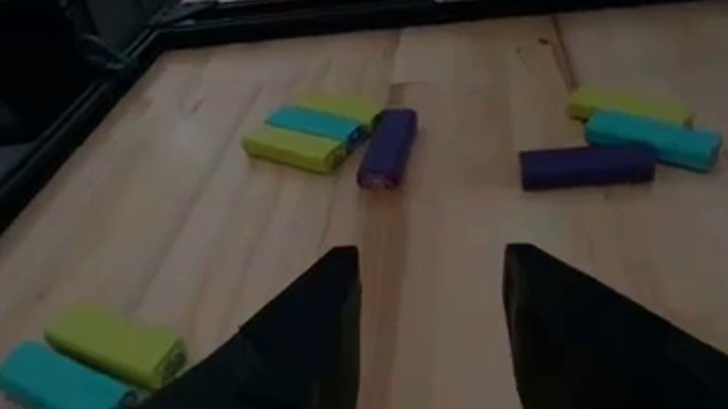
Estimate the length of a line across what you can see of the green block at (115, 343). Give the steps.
Real span ~ 2.7 cm
Edges: (106, 373), (124, 319)
Span in pixels = sqrt((124 - 106)**2 + (373 - 319)**2) = 57 px
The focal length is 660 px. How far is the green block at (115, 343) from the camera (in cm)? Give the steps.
Distance from the camera = focal length * real span / span in pixels = 660 * 2.7 / 57 = 31.3 cm
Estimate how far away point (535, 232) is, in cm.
36.2
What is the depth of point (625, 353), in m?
0.068
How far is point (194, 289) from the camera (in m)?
0.364
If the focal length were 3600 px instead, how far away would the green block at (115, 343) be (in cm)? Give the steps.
Distance from the camera = focal length * real span / span in pixels = 3600 * 2.7 / 57 = 170.5 cm
